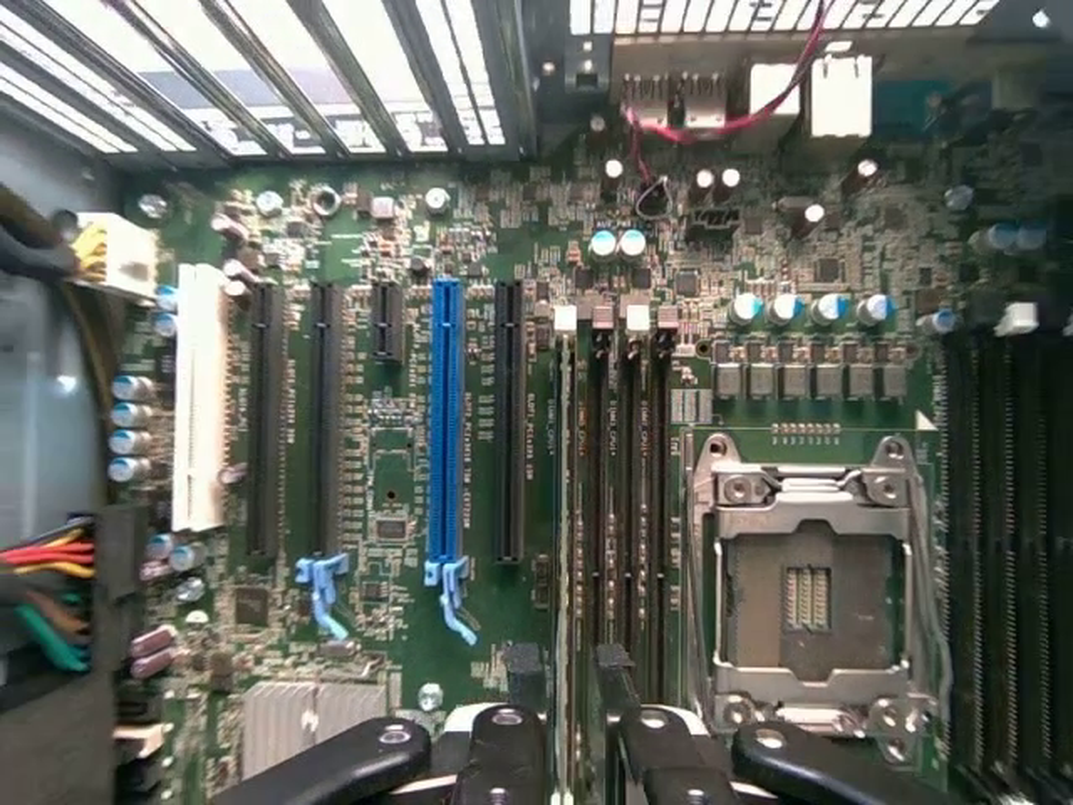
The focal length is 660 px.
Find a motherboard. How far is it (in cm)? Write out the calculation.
Pixel: (466, 426)
Edges: (109, 471), (947, 456)
Size in pixels = sqrt((947 - 109)**2 + (471 - 456)**2) = 838 px
Physical size ~ 27.6 cm
Depth = focal length * physical size / size in pixels = 660 * 27.6 / 838 = 21.7 cm
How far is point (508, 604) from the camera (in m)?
0.218
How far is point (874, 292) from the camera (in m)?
0.215
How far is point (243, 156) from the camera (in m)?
0.224
